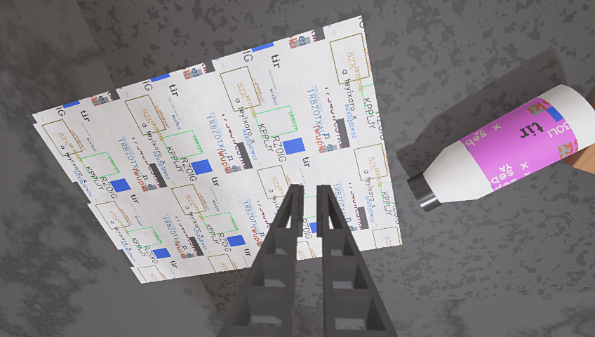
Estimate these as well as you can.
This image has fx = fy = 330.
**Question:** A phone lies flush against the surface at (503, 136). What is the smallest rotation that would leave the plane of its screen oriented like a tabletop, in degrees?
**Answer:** 57°

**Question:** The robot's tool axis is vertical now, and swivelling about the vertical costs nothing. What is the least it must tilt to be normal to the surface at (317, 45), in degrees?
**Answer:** 0°

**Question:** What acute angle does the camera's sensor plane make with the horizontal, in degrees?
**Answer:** 29°

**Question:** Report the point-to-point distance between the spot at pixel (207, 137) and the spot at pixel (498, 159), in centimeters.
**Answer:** 22.4 cm

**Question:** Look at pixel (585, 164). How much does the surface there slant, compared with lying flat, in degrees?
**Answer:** 0°

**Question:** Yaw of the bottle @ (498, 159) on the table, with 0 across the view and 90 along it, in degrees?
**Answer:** 38°

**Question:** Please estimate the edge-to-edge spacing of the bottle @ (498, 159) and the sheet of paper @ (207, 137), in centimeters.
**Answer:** 1.7 cm

